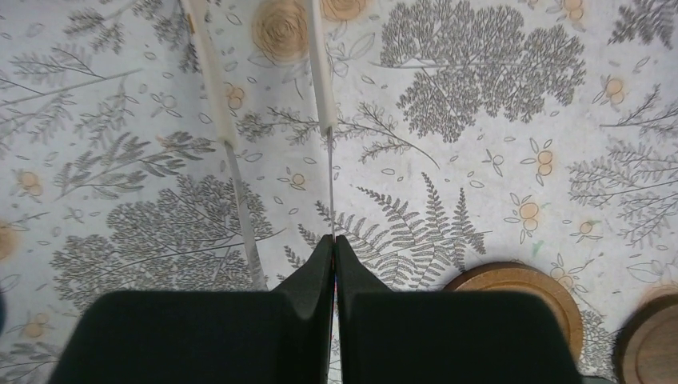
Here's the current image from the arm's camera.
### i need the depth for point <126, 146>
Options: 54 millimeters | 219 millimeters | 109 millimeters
219 millimeters

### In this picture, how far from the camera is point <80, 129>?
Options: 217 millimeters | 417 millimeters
217 millimeters

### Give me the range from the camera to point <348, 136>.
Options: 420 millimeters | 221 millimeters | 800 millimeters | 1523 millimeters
221 millimeters

